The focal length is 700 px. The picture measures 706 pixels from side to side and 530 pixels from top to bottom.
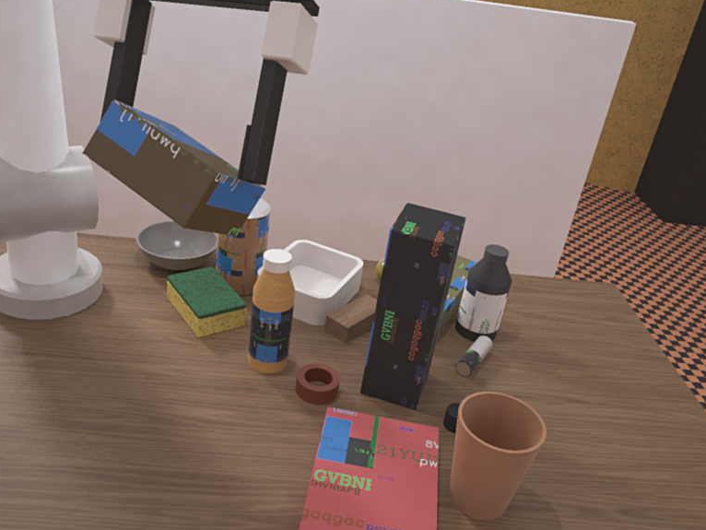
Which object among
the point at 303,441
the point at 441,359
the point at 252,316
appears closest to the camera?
the point at 303,441

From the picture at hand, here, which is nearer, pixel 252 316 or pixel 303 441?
pixel 303 441

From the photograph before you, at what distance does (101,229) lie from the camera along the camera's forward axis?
1284 millimetres

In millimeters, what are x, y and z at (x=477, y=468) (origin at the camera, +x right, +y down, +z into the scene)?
(112, 182, 626)

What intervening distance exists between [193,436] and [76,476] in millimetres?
114

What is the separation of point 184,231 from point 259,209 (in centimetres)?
18.4

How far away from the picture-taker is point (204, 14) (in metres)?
1.105

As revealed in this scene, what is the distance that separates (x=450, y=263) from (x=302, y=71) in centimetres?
33.3

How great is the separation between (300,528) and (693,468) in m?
0.448

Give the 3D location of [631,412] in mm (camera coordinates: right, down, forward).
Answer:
(332, 176, 836)

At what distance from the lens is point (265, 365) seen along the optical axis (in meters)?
0.799

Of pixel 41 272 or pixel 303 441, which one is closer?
pixel 303 441

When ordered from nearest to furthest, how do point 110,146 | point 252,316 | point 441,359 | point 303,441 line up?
point 110,146
point 303,441
point 252,316
point 441,359

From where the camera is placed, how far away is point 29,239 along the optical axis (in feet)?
2.636

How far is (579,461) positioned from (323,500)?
0.294 meters

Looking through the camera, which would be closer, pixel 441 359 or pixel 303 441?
pixel 303 441

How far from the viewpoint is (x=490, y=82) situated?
118.4cm

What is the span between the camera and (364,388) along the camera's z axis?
79.1 cm

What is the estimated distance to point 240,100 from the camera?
1176 mm

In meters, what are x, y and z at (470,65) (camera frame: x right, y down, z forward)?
(0.196, -0.332, 1.168)

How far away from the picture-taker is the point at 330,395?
77.1cm

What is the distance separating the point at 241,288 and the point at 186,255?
0.124m

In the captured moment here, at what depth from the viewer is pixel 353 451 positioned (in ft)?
2.259
